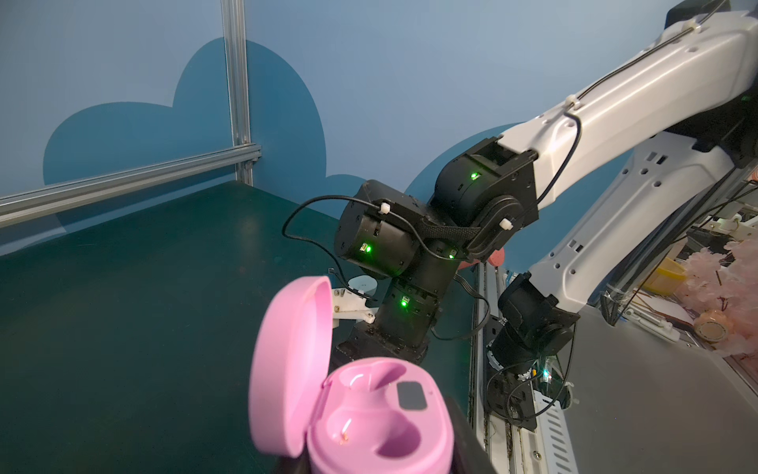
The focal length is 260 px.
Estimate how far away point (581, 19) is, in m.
0.432
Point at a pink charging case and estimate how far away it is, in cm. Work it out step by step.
Location: (369, 418)
Edge pixels: (250, 375), (429, 375)
Size in the image = 429 - 250 = 179 px
Actual size ~ 5.2 cm
Depth = focal length * actual size / size in the image = 260 * 5.2 / 179 = 7.6 cm
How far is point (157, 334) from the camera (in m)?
0.347
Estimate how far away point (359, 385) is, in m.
0.085
